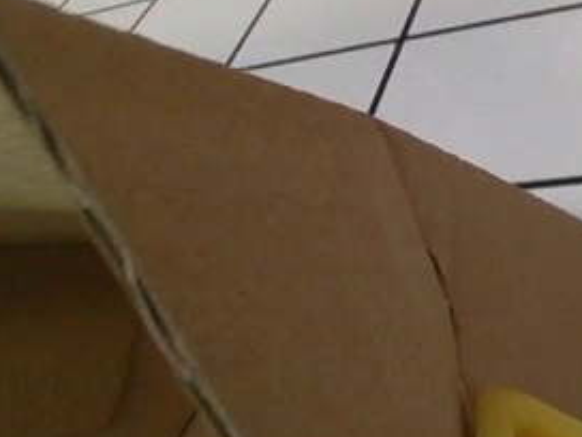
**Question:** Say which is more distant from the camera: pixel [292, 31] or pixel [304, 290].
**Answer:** pixel [292, 31]

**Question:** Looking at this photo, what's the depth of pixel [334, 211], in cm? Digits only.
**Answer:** 7

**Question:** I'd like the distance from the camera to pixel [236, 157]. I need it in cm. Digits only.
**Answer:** 6

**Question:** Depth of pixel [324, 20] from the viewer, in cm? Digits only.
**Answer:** 40

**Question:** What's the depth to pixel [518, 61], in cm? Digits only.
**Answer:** 31

